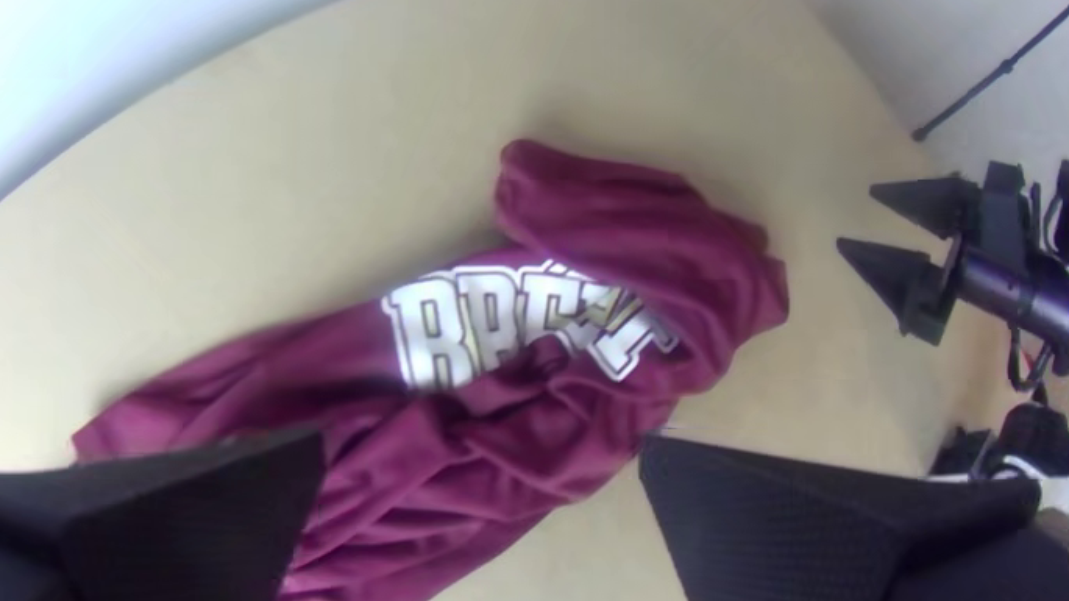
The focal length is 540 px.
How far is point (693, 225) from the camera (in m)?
0.320
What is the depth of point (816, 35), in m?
0.489
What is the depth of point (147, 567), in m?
0.050
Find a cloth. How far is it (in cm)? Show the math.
Position in the image: (484, 387)
Opposite edges: (389, 294), (537, 521)
Size in pixels = sqrt((537 - 389)**2 + (521 - 294)**2) = 271 px
Physical size ~ 15.8 cm
Distance from the camera = focal length * physical size / size in pixels = 540 * 15.8 / 271 = 31.5 cm
